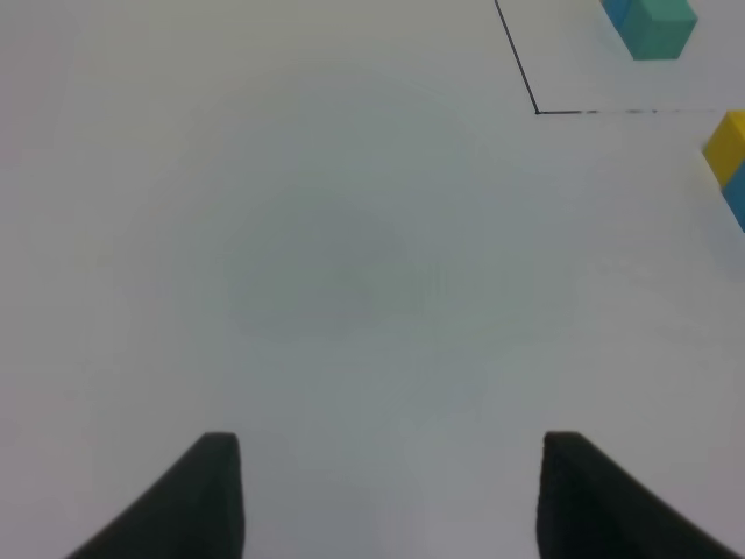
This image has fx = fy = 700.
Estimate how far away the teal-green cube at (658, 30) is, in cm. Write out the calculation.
Physical size: about 5.9 cm
Opposite edges: (619, 30), (692, 30)
Apparent size = 692 - 619 = 73 px
Distance from the camera = focal length * physical size / apparent size = 700 * 5.9 / 73 = 56.6 cm
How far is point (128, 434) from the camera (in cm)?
36.1
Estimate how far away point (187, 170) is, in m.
0.482
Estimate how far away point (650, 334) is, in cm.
42.2
